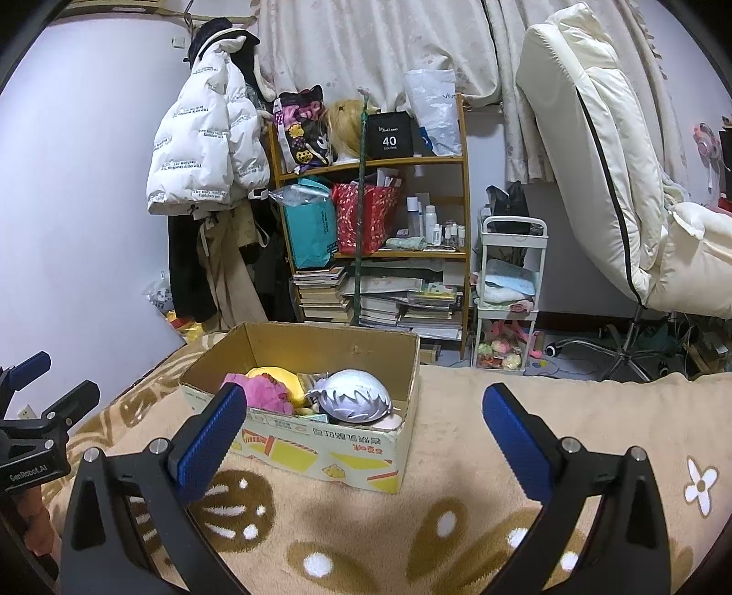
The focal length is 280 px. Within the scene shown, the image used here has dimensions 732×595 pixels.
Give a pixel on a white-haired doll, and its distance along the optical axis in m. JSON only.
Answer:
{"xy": [355, 395], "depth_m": 0.229}

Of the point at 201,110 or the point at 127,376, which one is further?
the point at 127,376

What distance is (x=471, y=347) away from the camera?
1071 mm

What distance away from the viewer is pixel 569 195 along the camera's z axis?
656mm

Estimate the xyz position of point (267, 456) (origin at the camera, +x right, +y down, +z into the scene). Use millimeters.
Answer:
(-106, 166, 262)

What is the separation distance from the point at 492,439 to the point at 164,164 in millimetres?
1025

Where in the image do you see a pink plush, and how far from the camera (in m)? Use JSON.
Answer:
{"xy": [269, 393], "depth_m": 0.264}

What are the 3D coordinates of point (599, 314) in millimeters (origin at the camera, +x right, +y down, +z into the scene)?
(1135, 51, 1018)

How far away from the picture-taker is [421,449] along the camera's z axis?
290 mm

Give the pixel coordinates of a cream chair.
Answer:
(609, 164)

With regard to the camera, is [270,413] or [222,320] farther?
[222,320]

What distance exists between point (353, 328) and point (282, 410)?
128 millimetres

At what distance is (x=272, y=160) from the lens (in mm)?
924

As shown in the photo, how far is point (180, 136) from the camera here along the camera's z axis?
2.058ft

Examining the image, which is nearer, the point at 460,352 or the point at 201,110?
the point at 201,110

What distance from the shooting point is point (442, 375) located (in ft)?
1.337

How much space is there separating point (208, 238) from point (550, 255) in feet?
4.662

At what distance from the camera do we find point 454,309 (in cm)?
103.6

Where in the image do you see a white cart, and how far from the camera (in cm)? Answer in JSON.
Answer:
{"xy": [508, 292], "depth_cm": 77.4}

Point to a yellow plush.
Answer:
(287, 378)

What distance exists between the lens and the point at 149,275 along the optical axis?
3.256ft

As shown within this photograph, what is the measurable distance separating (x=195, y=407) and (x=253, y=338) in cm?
13.9
